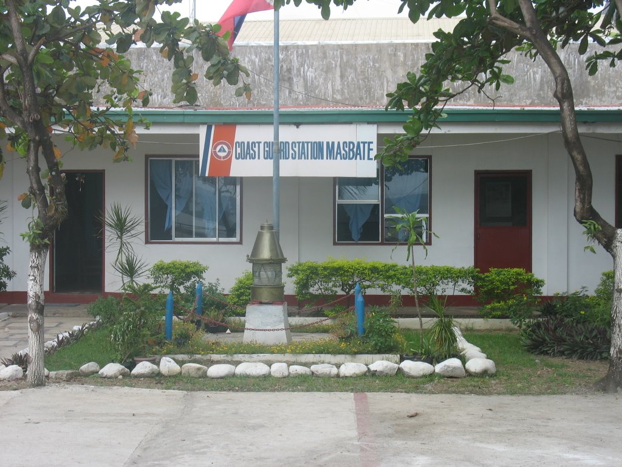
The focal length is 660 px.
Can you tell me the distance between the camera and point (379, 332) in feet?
27.5

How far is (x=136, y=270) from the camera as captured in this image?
11367 mm

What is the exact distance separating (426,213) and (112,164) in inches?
241

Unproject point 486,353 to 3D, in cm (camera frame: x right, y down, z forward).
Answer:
(239, 163, 890)

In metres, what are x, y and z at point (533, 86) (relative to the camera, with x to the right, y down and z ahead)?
(4.28, -2.82, 12.60)

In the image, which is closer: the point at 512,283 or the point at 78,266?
the point at 512,283

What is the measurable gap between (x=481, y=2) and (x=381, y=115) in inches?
139

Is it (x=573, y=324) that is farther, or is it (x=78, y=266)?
(x=78, y=266)

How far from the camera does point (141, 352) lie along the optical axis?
320 inches

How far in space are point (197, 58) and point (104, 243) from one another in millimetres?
4061

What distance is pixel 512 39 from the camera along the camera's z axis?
26.0 feet

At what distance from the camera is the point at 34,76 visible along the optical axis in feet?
23.6

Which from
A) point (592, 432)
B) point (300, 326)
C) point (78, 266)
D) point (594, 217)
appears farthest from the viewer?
point (78, 266)

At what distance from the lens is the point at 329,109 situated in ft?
37.3

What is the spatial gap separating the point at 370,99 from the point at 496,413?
7.99 metres

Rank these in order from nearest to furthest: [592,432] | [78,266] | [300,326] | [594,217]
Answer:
1. [592,432]
2. [594,217]
3. [300,326]
4. [78,266]

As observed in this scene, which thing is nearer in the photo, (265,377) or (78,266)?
(265,377)

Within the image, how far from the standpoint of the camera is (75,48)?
25.1 ft

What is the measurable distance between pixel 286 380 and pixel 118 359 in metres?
2.07

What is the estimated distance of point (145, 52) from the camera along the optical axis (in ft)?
42.9

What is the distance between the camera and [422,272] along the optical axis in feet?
36.4

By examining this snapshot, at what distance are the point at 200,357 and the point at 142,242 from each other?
192 inches

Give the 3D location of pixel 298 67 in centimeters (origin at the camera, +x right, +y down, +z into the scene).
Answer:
(-25, -328, 1293)
